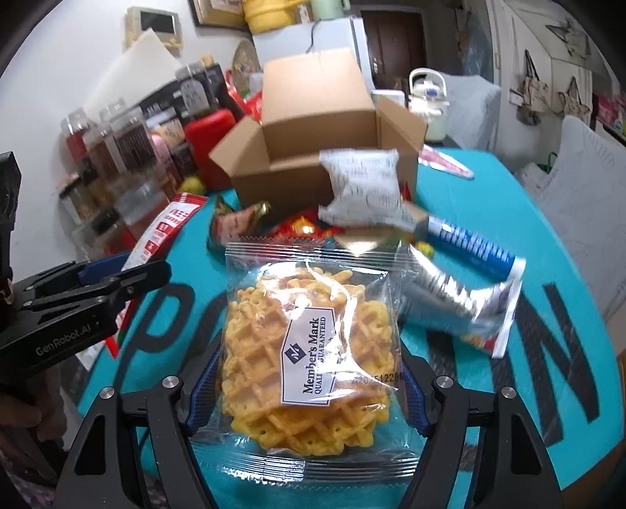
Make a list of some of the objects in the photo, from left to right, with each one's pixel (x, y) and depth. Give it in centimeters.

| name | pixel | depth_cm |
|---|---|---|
| glass spice jar | [112, 236] | 28.5 |
| glass spice jar | [132, 136] | 25.6 |
| glass spice jar | [137, 208] | 27.5 |
| glass spice jar | [200, 100] | 32.3 |
| brown candy wrapper | [227, 224] | 25.7 |
| red snack packet | [254, 103] | 54.9 |
| red snack packet | [304, 224] | 25.8 |
| open cardboard box | [313, 103] | 40.5 |
| white plastic packet | [366, 188] | 19.5 |
| red snack packet | [405, 193] | 25.9 |
| white kettle | [427, 98] | 40.7 |
| silver snack wrapper | [431, 298] | 16.1 |
| blue tube package | [483, 253] | 19.9 |

